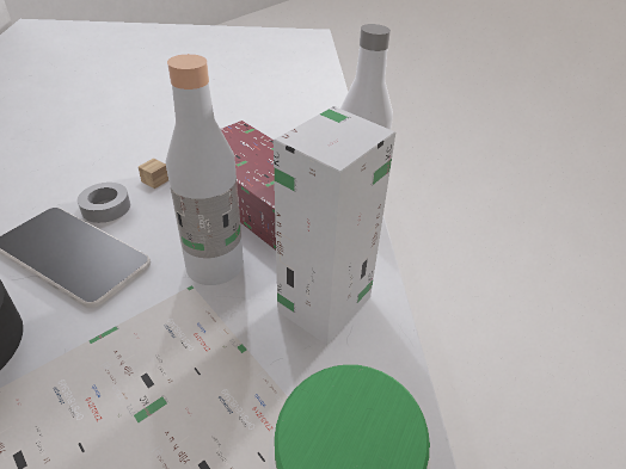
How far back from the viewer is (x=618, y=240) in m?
1.820

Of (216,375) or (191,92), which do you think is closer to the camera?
(191,92)

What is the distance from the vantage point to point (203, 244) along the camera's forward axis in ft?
1.552

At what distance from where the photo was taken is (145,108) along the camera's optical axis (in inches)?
30.77

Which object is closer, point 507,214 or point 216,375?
point 216,375

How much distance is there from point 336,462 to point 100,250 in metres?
0.384

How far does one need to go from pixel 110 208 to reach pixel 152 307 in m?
0.149

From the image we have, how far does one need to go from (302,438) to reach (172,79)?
277 mm

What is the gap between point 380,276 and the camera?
526 mm

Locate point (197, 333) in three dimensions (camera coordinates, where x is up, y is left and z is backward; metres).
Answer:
(-0.091, 0.106, -0.471)

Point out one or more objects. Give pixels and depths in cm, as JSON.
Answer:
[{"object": "box", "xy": [329, 217], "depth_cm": 35.9}, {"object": "jar", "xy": [348, 460], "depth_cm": 25.1}, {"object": "cube", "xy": [153, 173], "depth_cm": 61.5}]

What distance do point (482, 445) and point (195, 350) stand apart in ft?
3.450

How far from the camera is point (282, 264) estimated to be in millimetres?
436

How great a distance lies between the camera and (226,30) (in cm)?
105.5

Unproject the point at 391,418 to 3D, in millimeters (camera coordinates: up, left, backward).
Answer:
(-98, -43, -266)

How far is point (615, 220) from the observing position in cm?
191.2

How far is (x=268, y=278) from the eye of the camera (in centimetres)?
52.1

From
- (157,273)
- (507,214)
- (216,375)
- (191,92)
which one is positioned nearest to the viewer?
(191,92)
